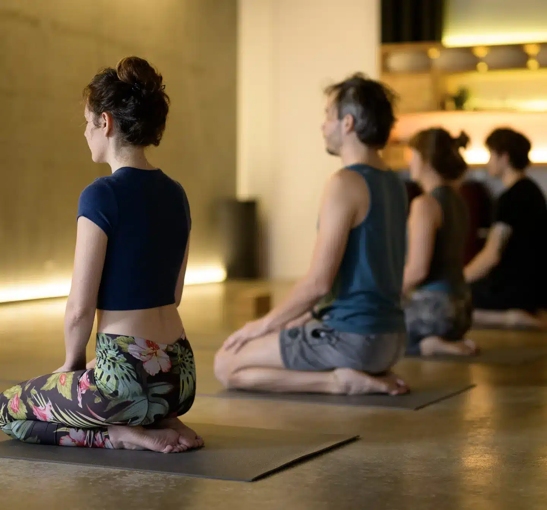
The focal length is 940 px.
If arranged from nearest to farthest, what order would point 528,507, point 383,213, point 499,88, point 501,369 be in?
1. point 528,507
2. point 383,213
3. point 501,369
4. point 499,88

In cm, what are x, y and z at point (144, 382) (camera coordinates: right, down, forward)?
(-27, 27, 201)

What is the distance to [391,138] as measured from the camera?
318 inches

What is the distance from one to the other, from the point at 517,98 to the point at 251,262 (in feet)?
9.27

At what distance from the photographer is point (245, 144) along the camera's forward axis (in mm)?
9156

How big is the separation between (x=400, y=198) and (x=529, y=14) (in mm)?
5605

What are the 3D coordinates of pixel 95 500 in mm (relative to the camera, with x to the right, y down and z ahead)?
(-320, 441, 1700)

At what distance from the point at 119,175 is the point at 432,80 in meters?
6.26

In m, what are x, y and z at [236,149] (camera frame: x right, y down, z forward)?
(-0.35, -1.01, 9.05)

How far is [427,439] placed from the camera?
2307 mm

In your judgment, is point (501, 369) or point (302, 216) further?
point (302, 216)

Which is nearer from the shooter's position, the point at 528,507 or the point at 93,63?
the point at 528,507

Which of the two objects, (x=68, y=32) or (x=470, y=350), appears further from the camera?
(x=68, y=32)

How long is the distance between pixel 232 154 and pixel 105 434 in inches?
275

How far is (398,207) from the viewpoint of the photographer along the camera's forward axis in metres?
2.91

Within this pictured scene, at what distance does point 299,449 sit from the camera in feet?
6.99

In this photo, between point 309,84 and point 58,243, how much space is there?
327 centimetres

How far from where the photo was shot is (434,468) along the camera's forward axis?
2.01 m

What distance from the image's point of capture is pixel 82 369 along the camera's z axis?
2.05 m

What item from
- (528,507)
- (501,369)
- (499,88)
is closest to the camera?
(528,507)

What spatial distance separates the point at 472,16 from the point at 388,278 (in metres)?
5.82

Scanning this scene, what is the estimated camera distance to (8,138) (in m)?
6.27

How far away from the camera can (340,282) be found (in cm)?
288
